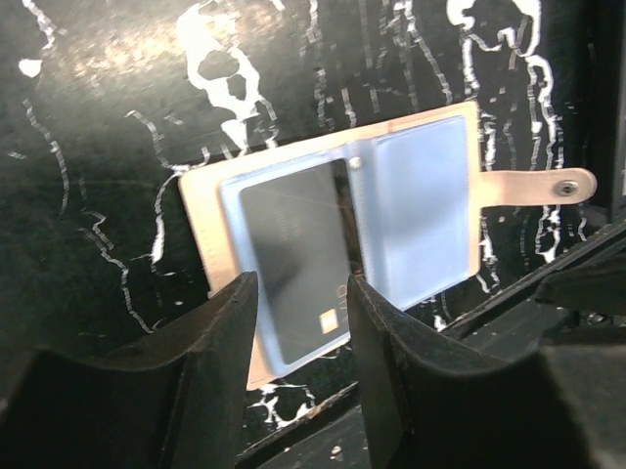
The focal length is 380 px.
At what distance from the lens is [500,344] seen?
0.28 meters

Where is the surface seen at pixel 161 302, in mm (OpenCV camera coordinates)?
(-62, 28, 164)

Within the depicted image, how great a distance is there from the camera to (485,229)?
0.24 m

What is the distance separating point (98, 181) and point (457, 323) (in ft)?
0.73

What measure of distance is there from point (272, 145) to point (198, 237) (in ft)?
0.17

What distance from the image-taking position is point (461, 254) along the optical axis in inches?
8.71

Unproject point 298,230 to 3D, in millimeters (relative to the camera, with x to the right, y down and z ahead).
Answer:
(-3, -3, 174)

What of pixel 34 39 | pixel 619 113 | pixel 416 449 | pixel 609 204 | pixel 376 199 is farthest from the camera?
pixel 609 204

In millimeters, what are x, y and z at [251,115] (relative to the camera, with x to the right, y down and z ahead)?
(-22, -51, 159)

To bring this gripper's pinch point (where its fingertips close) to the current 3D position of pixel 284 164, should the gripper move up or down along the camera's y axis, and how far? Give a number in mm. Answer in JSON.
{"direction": "up", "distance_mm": 50}

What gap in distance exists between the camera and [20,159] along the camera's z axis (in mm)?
130

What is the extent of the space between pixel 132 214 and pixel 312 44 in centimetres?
10.3

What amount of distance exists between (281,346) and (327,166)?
0.09 metres

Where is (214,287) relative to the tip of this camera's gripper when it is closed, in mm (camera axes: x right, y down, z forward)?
(-38, 4, 20)

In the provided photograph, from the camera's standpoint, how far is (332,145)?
6.85 inches

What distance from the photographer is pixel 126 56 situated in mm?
135

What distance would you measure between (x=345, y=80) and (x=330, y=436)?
0.20 metres

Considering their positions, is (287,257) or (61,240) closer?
(61,240)

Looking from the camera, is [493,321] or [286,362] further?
[493,321]

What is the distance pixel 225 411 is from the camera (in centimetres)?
8.6

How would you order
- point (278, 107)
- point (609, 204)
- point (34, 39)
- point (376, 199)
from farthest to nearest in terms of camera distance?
point (609, 204) → point (376, 199) → point (278, 107) → point (34, 39)

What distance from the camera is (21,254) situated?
0.14 m

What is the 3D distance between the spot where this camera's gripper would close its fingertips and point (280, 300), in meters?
0.03

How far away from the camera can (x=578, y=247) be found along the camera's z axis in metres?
0.29

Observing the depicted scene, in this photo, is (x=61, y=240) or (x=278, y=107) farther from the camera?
(x=278, y=107)

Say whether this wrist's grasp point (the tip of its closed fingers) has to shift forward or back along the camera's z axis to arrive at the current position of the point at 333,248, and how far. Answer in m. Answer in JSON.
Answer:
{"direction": "forward", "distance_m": 0.034}

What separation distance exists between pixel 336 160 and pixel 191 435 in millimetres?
134
